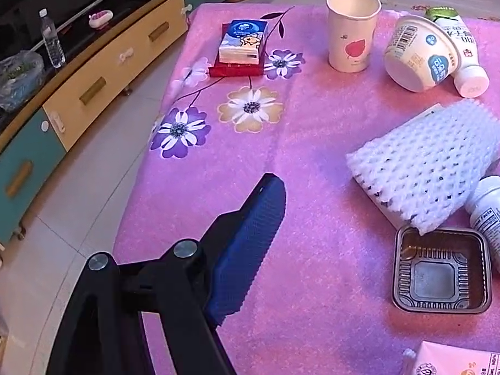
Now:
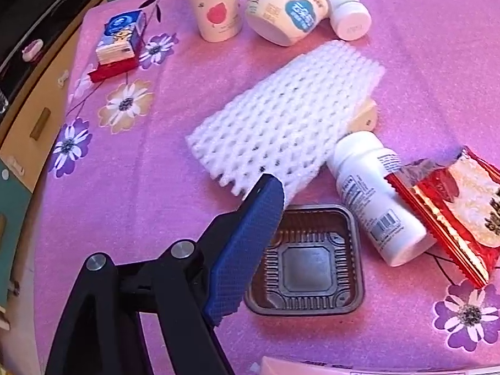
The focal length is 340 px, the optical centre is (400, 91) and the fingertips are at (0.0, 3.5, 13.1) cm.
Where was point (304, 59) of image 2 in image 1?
[448, 109]
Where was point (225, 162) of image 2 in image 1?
[388, 182]
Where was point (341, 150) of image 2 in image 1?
[482, 188]
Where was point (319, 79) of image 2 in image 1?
[465, 129]
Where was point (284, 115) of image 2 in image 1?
[440, 153]
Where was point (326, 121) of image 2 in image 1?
[472, 163]
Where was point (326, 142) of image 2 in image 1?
[471, 180]
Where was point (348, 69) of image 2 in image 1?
[486, 125]
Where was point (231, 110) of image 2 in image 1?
[392, 140]
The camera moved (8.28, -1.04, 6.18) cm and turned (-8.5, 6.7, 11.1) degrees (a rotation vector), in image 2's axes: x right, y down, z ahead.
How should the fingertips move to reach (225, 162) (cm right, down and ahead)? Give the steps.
In image 1: (388, 182)
Lens distortion: too large to triangulate
Depth ≈ 19.1 cm
Right of the camera ≈ -11.0 cm
Down from the camera ≈ 4.5 cm
From the fingertips = (right, down, depth) - fingertips = (-11.0, 4.5, 19.1) - (0.0, 3.5, 13.1) = (-11.0, 1.0, 6.0) cm
Between the fingers? no
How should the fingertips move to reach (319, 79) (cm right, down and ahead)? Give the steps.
In image 1: (465, 129)
Lens distortion: small
With the camera's turn undone = (465, 129) rotated by (8.5, -6.7, -11.1) degrees = (426, 69)
Disparity in x = 426 - 319 = 107 px
Pixels from centre = 426 - 400 = 26 px
Depth = (focal length * move right - pixels from centre * move ahead) / disparity = (340 * 8.28 - 26 * 6.18) / 107 = (2815.2 - 160.68) / 107 = 2654.52 / 107 = 24.8 cm
Right of the camera = (x - centre x) * depth / focal length = (319 - 400) * 24.8 / 340 = -5.9 cm
Down from the camera = (y - centre y) * depth / focal length = (79 - 91) * 24.8 / 340 = -0.9 cm
From the fingertips = (right, down, depth) - fingertips = (-5.9, -0.9, 24.8) - (0.0, 3.5, 13.1) = (-5.9, -4.4, 11.7) cm
Between the fingers? no
